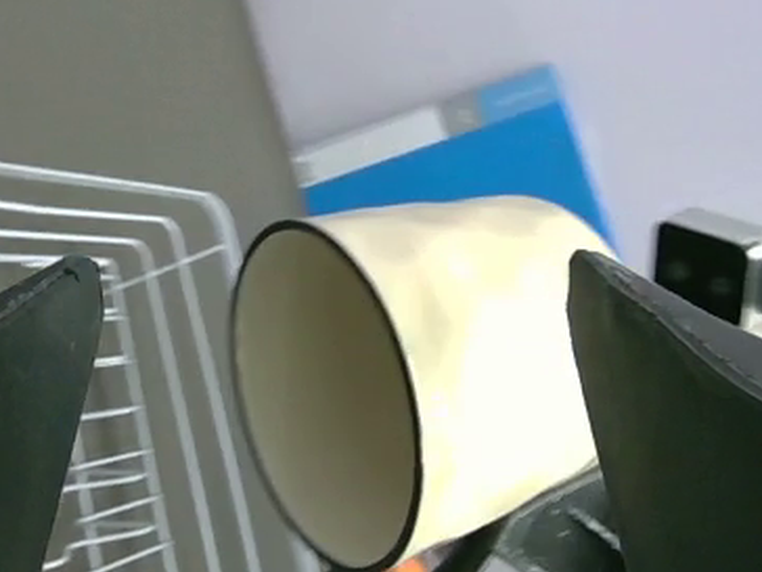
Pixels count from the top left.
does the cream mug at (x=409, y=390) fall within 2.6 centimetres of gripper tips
no
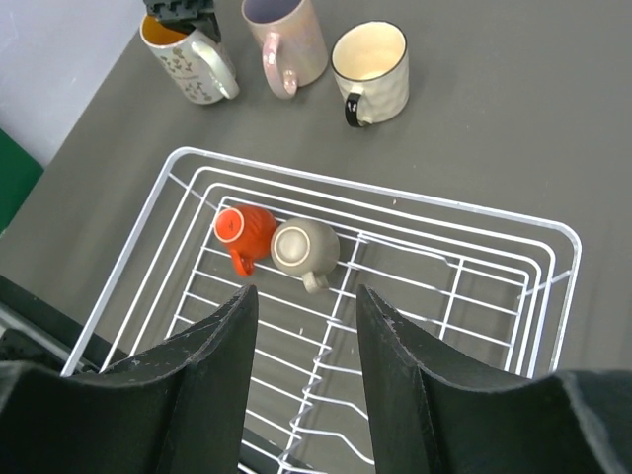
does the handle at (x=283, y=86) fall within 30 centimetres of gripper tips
no
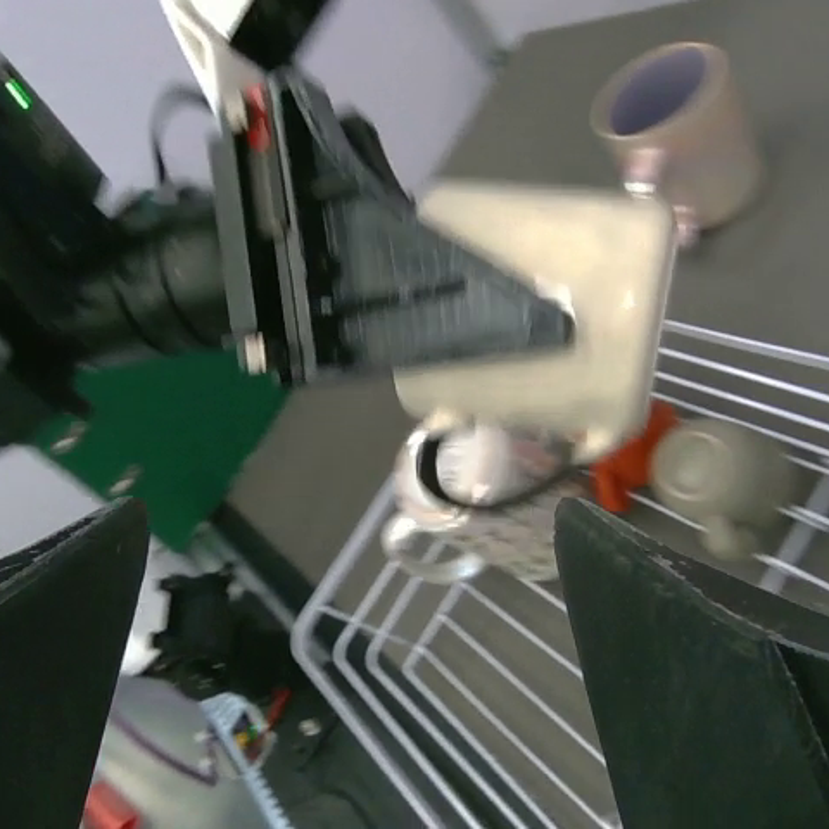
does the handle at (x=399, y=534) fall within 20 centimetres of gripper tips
no
